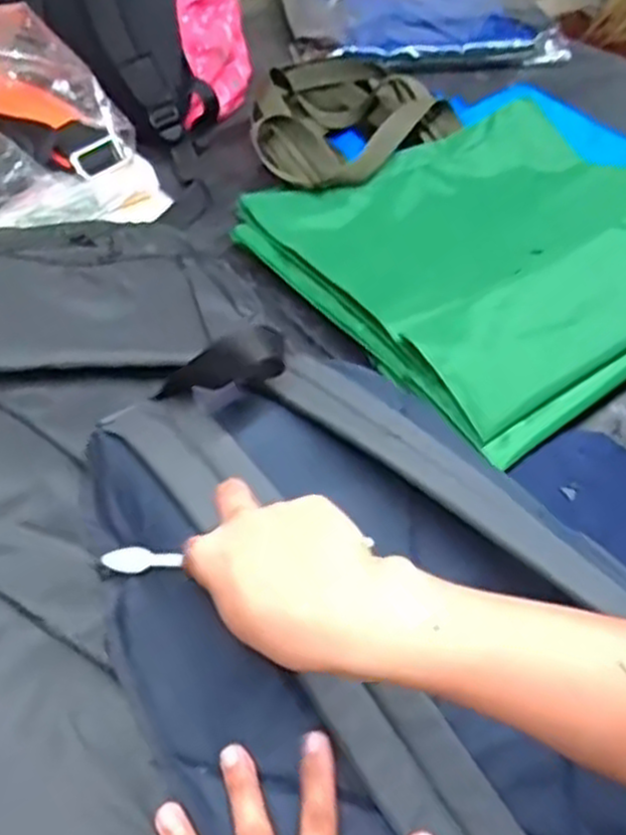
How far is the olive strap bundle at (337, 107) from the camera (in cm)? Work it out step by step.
Edge pixels: (251, 141), (455, 114)
Actual size ≈ 22.3 cm
Apparent size = √((455 − 251)² + (141 − 114)²) = 206 px
Focal length ≈ 800 px
Depth = focal length × actual size ÷ apparent size = 800 × 22.3 ÷ 206 = 86.6 cm
